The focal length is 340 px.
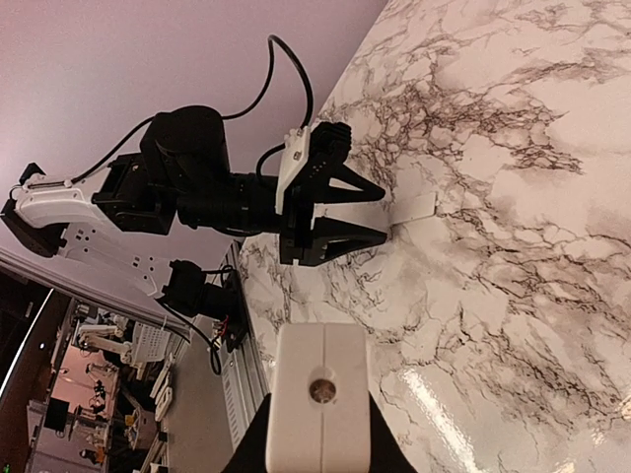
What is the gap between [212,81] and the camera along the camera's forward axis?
0.636 metres

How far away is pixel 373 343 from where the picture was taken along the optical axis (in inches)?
11.72

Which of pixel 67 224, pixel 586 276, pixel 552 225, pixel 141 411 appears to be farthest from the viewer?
pixel 141 411

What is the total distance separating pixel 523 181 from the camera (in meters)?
0.222

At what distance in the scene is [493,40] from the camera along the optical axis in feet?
0.960

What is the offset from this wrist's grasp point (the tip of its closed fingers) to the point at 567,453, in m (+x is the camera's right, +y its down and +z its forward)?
(0.142, 0.071, 0.028)

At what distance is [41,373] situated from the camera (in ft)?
10.478

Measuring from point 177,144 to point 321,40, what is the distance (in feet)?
1.841

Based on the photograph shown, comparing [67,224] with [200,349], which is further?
[200,349]

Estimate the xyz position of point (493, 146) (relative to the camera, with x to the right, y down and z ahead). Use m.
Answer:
(0.161, -0.076, 0.259)

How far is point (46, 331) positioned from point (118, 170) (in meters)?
4.804

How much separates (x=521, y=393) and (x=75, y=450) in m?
3.915

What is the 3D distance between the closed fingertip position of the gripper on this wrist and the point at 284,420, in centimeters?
4.0

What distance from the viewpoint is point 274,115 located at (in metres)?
0.695

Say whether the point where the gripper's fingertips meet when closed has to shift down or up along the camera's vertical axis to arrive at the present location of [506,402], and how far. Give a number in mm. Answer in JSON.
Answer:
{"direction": "down", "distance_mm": 55}

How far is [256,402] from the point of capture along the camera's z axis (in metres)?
0.427

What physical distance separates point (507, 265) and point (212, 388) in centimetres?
55.6

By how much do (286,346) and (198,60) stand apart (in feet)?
2.284

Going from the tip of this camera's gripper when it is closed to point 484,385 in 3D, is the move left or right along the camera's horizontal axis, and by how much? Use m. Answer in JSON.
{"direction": "right", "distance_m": 0.115}

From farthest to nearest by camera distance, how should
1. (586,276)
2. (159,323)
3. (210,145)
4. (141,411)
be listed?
(141,411) → (159,323) → (210,145) → (586,276)

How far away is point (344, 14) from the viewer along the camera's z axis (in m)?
0.647

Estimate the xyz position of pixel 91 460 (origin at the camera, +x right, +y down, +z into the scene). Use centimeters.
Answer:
(-222.8, 233.0, 245.5)

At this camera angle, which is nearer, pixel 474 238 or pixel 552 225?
pixel 552 225

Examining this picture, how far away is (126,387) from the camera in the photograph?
2.983 m

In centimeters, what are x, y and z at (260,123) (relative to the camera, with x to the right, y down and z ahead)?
(-10.0, -23.5, 69.4)

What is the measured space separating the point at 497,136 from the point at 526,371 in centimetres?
19.4

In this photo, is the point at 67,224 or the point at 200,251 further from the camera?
the point at 200,251
